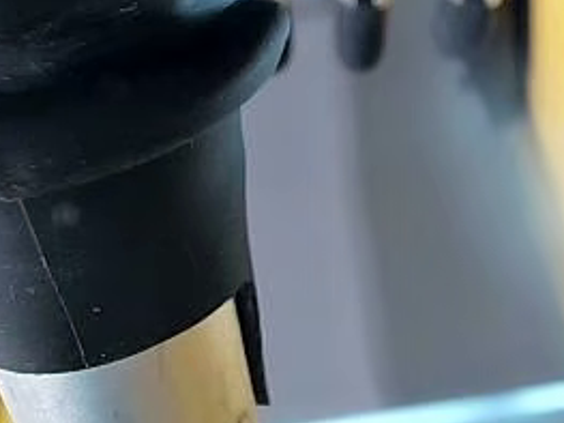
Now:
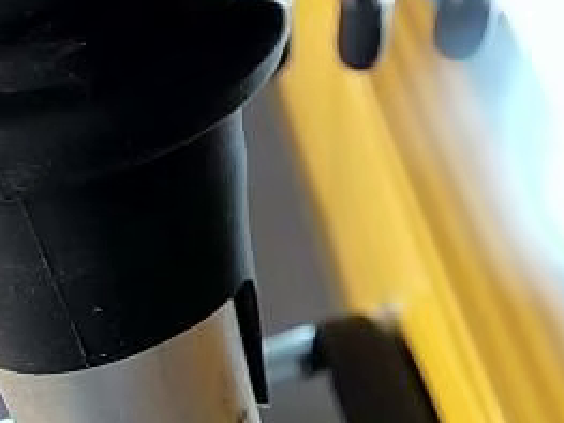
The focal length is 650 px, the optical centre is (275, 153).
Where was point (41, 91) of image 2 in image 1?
on the gripper
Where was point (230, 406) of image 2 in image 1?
on the gripper
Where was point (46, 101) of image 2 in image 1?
on the gripper
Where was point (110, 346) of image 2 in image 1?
on the gripper
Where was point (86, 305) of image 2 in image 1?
on the gripper
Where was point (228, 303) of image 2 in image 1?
on the gripper
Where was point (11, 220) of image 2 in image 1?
on the gripper
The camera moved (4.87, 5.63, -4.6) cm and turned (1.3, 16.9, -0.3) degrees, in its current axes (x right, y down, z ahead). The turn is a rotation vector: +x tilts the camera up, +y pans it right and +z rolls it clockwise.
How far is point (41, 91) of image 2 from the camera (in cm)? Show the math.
Same point in image 1: it moves with the camera, so can't triangulate
Estimated depth ≈ 5.9 cm
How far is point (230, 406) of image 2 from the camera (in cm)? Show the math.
Same point in image 1: it moves with the camera, so can't triangulate
Estimated depth ≈ 9.0 cm
